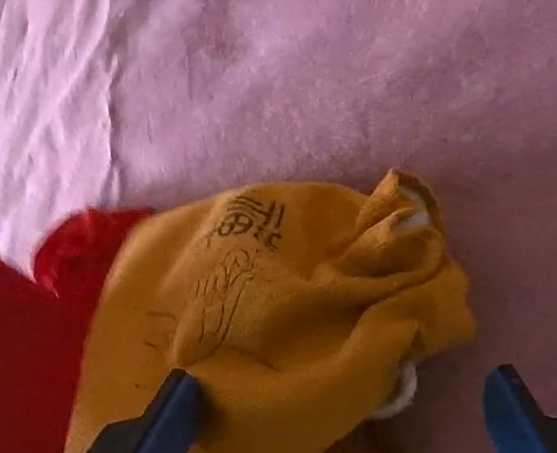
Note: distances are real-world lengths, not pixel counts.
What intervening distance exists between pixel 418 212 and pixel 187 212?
83 mm

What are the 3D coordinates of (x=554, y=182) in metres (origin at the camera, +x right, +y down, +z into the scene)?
(0.079, -0.014, 0.126)

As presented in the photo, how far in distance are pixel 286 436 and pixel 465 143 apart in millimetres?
99

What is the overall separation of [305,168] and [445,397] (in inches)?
3.60

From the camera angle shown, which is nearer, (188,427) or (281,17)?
(188,427)

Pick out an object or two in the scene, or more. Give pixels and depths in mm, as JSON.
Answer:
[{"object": "yellow bag", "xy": [294, 326], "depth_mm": 122}]

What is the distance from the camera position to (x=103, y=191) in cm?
24.5

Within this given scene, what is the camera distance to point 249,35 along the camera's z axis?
0.190 m

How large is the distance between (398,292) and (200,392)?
5.6cm

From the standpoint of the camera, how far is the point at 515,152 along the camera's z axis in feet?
0.434

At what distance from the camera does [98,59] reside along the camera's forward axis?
9.83 inches

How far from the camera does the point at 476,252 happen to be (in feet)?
0.456

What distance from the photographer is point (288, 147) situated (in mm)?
179

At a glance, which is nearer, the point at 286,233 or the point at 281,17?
the point at 286,233

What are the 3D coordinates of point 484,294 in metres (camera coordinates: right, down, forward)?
(0.061, 0.020, 0.137)

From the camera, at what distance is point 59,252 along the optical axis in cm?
21.0

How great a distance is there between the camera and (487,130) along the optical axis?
0.137m

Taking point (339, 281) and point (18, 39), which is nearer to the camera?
point (339, 281)
